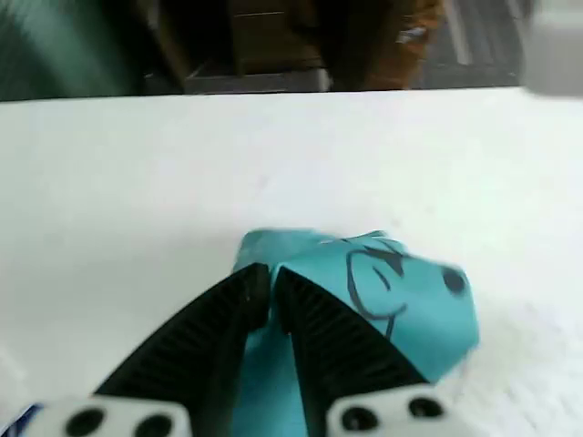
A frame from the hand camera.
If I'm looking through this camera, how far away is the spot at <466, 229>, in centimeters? about 40.4 cm
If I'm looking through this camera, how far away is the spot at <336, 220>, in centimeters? about 40.8 cm
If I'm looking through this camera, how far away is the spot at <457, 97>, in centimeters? about 47.5 cm
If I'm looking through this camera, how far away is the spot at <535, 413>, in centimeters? about 33.4 cm
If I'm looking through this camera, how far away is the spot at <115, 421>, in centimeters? about 6.9 cm
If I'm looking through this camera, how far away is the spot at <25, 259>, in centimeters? about 39.1 cm
